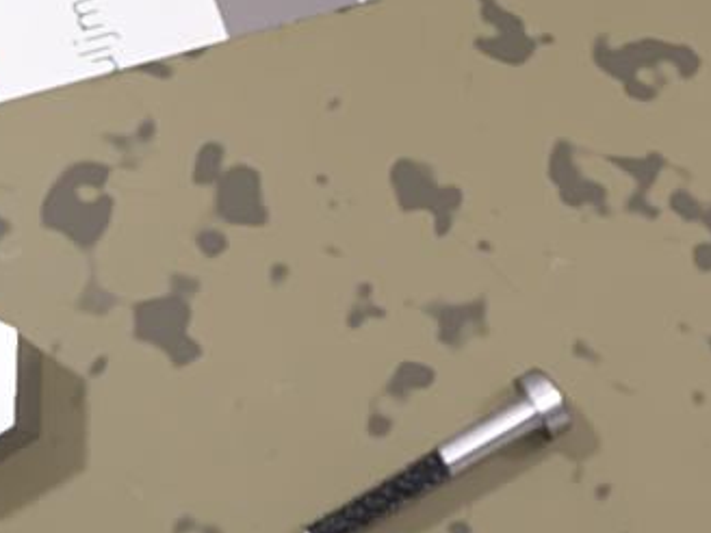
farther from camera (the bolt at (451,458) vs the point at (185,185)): the point at (185,185)
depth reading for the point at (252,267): 14.8 cm
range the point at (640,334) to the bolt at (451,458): 3.3 cm
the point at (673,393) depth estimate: 14.0 cm
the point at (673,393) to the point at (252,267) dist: 5.9 cm
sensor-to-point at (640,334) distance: 14.3 cm
